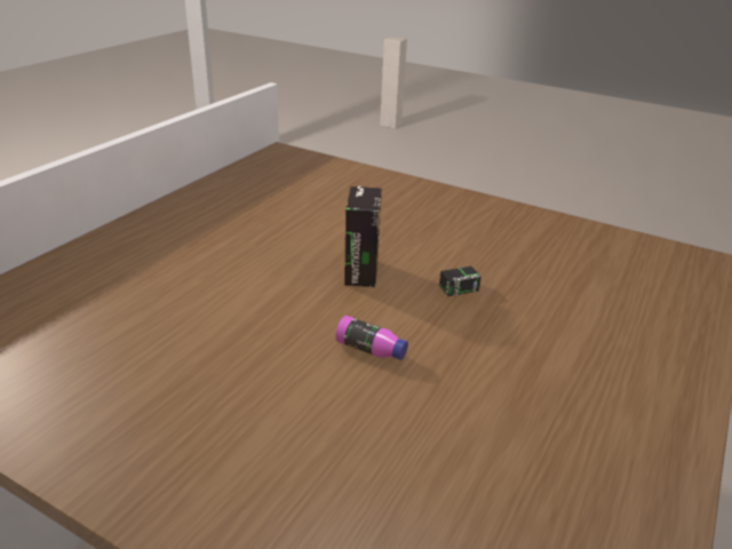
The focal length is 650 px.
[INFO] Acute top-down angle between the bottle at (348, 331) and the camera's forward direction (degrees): 63
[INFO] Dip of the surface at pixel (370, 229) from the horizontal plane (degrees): 90
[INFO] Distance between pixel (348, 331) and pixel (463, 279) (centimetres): 25.9
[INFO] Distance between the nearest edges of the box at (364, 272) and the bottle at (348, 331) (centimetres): 14.0
